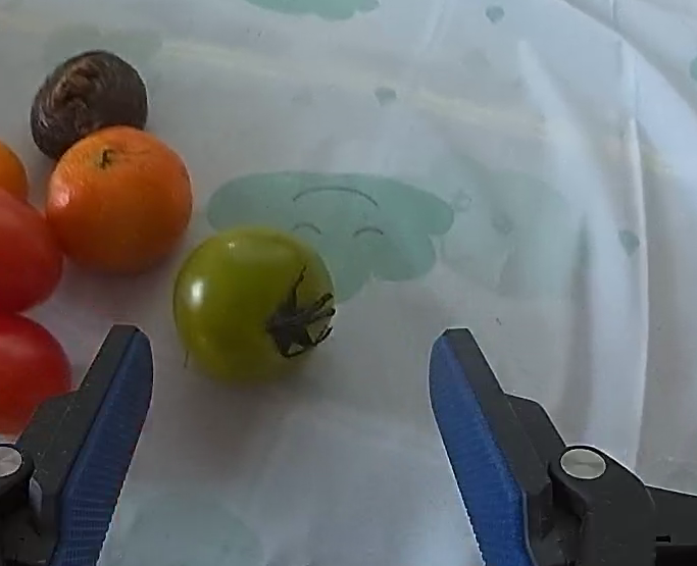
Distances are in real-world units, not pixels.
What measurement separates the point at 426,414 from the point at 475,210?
2.50 inches

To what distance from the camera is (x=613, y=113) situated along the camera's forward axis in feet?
0.652

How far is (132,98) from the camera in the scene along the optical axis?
0.180 metres

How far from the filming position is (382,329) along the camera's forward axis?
0.536 feet

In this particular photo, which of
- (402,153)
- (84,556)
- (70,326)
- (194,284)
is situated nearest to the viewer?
(84,556)

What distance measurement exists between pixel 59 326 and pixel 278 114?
98 millimetres

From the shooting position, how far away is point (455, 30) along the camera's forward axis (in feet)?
0.732

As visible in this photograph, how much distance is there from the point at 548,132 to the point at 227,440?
138 millimetres

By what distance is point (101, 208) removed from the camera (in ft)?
0.484

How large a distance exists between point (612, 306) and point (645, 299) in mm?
11

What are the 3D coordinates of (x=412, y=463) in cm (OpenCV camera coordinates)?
(1.6, 4.3, 14.6)

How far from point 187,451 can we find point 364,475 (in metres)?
0.043

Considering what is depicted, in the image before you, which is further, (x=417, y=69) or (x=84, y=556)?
(x=417, y=69)

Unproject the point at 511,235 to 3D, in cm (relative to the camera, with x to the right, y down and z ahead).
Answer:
(4.7, -1.3, 17.8)

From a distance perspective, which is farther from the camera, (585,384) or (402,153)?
(402,153)

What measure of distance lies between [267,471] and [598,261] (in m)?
0.107

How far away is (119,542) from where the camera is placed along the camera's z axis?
134mm

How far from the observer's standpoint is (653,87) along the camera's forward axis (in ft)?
0.671

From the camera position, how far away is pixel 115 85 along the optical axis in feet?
0.583

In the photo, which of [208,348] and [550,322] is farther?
[550,322]

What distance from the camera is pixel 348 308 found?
0.545 feet

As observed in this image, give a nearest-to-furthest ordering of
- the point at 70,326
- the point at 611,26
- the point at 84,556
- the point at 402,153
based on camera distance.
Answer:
the point at 84,556
the point at 70,326
the point at 402,153
the point at 611,26

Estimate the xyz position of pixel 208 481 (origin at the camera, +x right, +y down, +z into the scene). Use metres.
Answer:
(-0.032, 0.048, 0.143)
